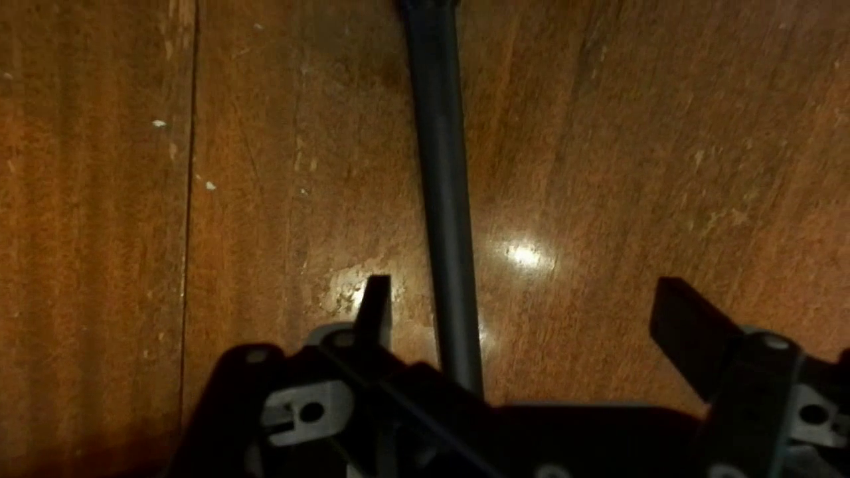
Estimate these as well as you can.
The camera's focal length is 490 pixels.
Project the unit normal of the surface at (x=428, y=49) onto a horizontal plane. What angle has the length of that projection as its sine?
Approximately 14°.
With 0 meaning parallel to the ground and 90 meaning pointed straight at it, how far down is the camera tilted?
Approximately 72°.
